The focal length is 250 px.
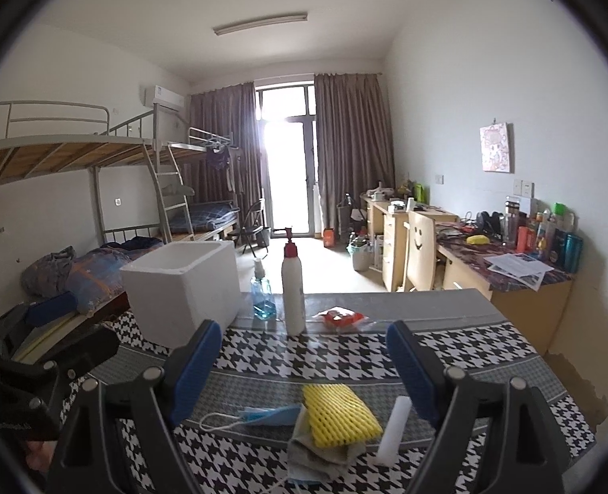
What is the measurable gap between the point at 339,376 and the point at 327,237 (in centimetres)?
324.0

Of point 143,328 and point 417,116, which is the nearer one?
point 143,328

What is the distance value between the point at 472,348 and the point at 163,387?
46.4cm

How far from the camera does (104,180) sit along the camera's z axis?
2.044 metres

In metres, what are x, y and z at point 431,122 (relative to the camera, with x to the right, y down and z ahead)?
(1.264, -1.249, 1.968)

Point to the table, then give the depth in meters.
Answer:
(483, 345), 0.338 meters

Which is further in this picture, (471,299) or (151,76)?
(151,76)

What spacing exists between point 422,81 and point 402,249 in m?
1.854

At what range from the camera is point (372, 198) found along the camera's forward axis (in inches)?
113.65

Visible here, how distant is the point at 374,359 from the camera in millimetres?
359

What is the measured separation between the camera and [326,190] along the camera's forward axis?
3.783 meters

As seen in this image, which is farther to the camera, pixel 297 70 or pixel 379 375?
pixel 297 70

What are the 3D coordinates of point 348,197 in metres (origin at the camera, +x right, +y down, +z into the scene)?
(0.616, -0.682, 3.304)

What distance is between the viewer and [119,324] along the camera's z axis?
45.4 cm

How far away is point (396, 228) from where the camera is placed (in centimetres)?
178.6

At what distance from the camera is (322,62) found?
3200mm

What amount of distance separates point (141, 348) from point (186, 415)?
446mm

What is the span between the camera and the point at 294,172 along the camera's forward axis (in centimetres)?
393.2
